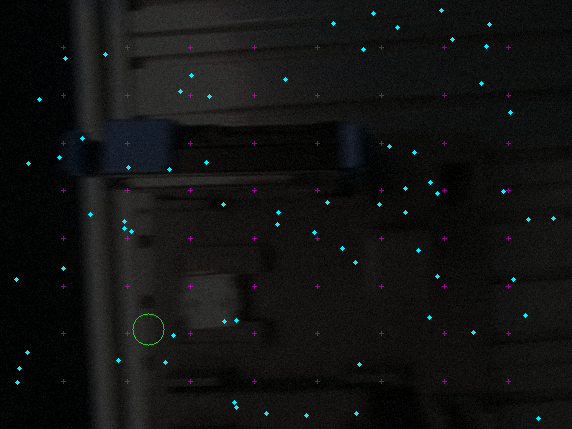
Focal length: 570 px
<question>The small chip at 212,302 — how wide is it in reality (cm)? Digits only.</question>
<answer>3.5</answer>
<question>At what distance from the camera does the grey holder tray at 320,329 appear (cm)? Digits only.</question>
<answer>36.6</answer>
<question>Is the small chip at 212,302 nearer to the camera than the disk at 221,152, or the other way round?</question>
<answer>disk</answer>
